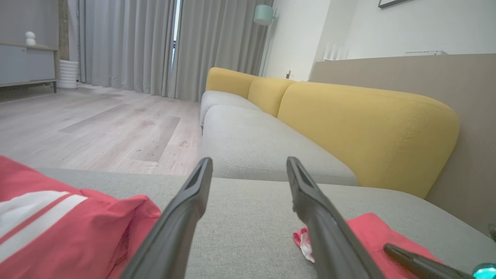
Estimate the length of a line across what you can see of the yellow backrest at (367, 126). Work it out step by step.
True size ~ 40.1 cm
Endpoints: (357, 177), (375, 89)
Size in pixels = sqrt((375 - 357)**2 + (177 - 89)**2) = 90 px
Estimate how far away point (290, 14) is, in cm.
240.2
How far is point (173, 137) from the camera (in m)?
1.569
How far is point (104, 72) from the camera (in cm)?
292.1
